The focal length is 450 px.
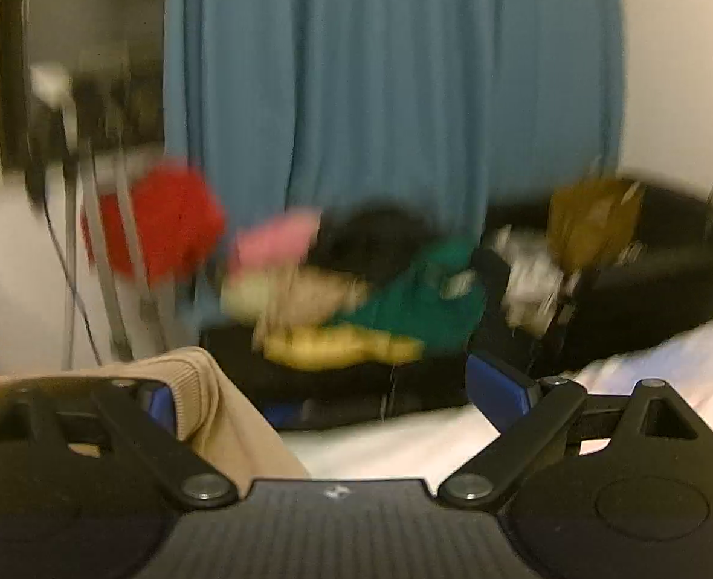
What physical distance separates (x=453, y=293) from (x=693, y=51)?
1.191 m

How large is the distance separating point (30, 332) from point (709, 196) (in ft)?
7.949

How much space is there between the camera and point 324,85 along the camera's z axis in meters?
1.193

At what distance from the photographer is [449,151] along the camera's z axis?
1.383 meters

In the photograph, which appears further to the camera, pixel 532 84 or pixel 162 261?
pixel 532 84

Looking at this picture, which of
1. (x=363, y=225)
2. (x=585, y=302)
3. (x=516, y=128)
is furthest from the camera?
(x=516, y=128)

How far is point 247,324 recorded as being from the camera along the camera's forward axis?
1.087 meters

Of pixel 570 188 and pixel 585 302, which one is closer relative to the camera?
pixel 585 302

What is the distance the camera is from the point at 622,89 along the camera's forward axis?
139.8cm

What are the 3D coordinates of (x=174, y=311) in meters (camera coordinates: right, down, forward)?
(-0.500, 0.067, 1.168)

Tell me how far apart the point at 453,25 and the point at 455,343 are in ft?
3.254

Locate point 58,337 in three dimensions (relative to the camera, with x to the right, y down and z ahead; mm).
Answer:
(-1080, 199, 1375)

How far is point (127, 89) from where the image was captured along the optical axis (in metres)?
1.256

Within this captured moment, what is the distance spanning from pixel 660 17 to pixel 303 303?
5.081ft

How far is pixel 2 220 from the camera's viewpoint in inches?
46.48

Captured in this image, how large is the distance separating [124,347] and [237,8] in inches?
37.04

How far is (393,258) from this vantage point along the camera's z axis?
111.7cm

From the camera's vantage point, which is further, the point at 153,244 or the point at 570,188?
the point at 570,188

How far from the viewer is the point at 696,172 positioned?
3.790 ft

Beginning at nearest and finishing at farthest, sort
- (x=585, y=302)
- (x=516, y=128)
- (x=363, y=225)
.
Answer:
(x=585, y=302), (x=363, y=225), (x=516, y=128)

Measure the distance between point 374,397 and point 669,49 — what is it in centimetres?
149.6

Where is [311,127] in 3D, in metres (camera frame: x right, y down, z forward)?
(-0.127, -0.461, 1.220)

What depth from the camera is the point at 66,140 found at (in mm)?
676
